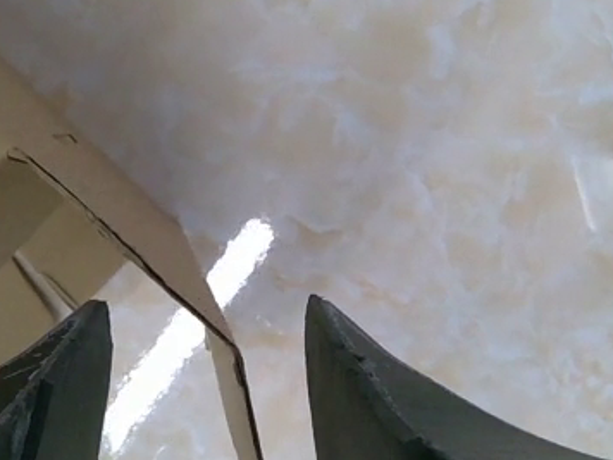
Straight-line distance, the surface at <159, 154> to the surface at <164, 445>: 14.8 cm.
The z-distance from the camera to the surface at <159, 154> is 31.4 cm.
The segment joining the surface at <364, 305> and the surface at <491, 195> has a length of 8.6 cm.
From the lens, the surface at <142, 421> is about 33.5 cm away.
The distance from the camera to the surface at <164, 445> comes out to 34.0 cm.
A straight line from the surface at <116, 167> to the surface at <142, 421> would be 12.9 cm long.
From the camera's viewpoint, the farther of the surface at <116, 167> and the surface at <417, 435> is the surface at <116, 167>.
